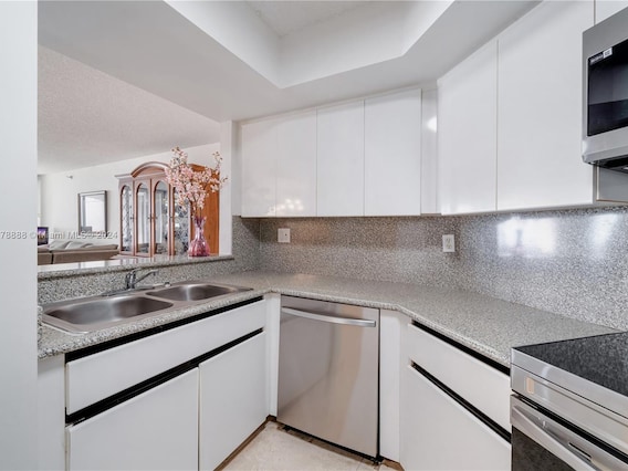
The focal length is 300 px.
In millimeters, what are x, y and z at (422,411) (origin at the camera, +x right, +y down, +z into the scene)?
(472, 759, 1250)

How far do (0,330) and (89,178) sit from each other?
6.98 meters

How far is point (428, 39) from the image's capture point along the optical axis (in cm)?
127

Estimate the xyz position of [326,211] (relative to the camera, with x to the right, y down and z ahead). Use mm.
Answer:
(91, -159, 1985)

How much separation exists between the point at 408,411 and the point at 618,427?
0.93 m

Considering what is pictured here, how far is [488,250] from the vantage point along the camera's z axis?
1.54 m

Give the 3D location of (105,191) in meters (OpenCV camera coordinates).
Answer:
(-4.03, -0.85, 5.99)

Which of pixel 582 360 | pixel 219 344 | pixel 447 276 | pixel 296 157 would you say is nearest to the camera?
pixel 582 360

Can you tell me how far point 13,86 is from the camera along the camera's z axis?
2.43 ft

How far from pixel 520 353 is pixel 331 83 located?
1.59m

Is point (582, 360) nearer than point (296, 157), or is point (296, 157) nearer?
point (582, 360)

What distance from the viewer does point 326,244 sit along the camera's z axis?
2291mm

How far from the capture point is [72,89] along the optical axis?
2.80 meters

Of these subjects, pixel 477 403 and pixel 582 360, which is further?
pixel 477 403

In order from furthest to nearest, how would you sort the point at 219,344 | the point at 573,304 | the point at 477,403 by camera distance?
the point at 219,344
the point at 573,304
the point at 477,403

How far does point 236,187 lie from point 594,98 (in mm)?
2107

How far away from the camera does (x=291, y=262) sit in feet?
8.05

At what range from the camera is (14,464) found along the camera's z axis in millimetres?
743

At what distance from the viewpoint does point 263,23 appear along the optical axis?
166cm

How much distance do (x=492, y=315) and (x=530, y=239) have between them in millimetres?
432

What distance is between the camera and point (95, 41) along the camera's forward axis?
54.2 inches

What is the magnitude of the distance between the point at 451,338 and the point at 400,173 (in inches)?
38.8

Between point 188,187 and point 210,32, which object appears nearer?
point 210,32
